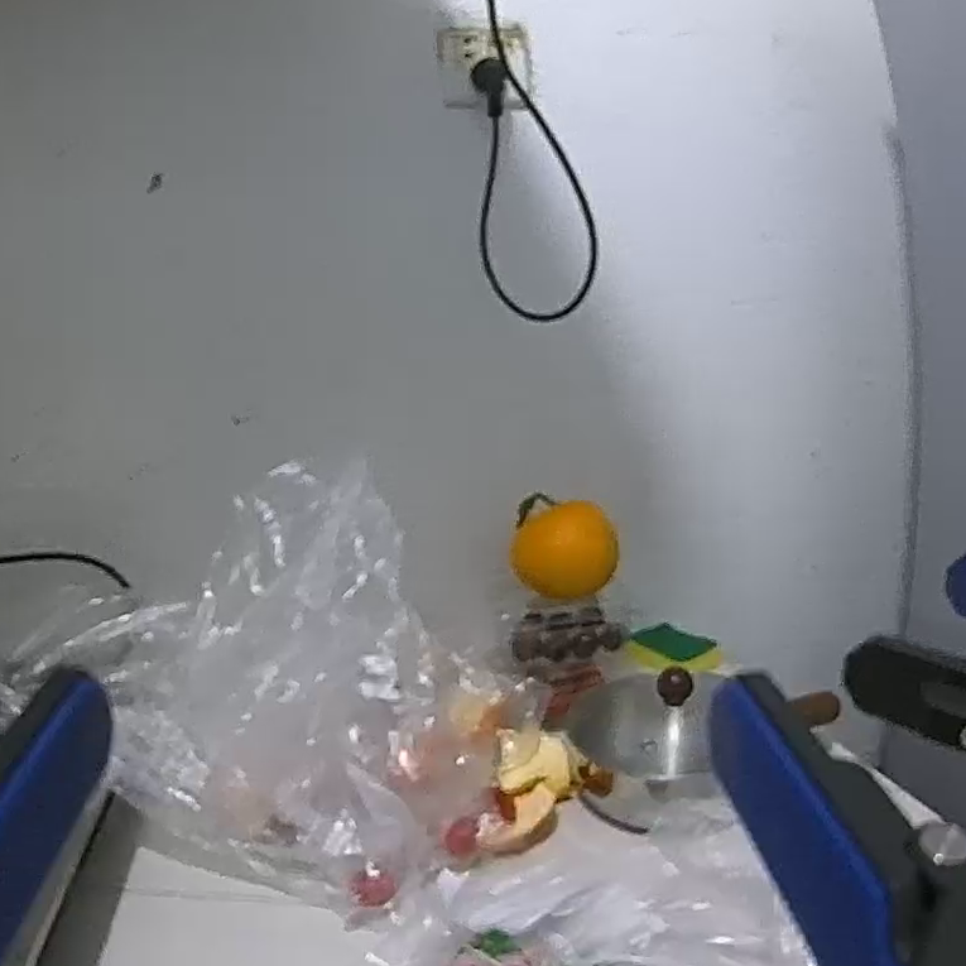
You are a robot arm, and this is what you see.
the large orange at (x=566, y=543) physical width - 10 cm.
